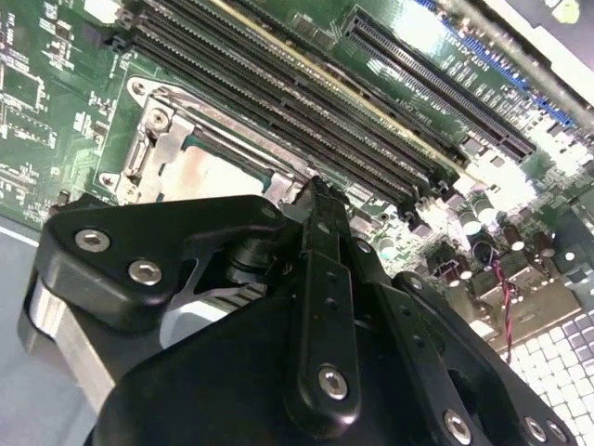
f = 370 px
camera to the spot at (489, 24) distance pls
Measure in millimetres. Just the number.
66
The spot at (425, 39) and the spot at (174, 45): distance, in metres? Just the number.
0.092
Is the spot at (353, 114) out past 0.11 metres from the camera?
yes
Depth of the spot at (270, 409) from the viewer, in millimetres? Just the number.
61
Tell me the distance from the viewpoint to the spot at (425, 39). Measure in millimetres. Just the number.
131
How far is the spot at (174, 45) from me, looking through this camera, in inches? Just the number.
5.4
